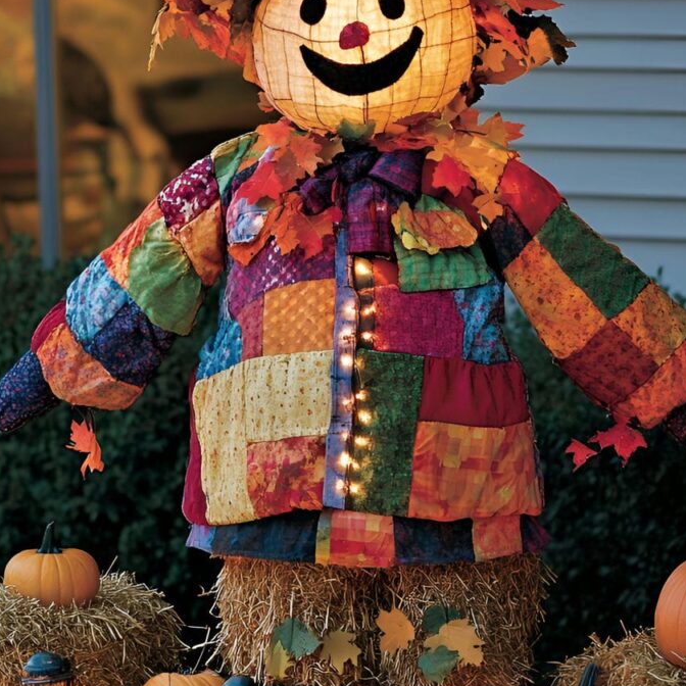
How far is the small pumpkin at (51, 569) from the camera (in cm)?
393.8
